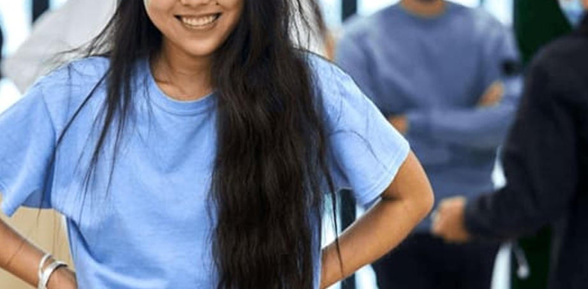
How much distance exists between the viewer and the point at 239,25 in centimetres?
162

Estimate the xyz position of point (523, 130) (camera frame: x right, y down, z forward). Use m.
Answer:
(0.45, -0.03, 2.62)

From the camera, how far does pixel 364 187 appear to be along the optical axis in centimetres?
163

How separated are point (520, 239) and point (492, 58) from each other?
4.07 ft

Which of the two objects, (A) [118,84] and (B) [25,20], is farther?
(B) [25,20]

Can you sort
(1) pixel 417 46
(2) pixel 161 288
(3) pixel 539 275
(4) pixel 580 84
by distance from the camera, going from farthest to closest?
1. (3) pixel 539 275
2. (1) pixel 417 46
3. (4) pixel 580 84
4. (2) pixel 161 288

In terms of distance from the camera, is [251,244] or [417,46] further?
[417,46]

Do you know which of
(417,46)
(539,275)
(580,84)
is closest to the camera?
(580,84)

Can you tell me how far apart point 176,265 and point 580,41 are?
1.32m

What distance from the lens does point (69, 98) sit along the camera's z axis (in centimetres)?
158

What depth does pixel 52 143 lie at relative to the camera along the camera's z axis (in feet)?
5.21

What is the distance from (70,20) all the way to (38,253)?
80 centimetres

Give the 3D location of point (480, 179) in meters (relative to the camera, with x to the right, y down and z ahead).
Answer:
(0.47, 0.09, 3.36)

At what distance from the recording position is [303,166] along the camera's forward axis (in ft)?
5.22

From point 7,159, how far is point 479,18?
2068mm

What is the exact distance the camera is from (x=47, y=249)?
3561 millimetres

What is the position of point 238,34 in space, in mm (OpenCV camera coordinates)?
(-67, -134, 1617)

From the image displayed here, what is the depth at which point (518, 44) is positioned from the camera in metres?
4.60

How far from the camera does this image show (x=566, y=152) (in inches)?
100

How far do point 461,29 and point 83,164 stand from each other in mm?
2009

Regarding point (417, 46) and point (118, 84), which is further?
point (417, 46)

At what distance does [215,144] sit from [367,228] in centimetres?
29

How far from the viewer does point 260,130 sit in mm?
1580
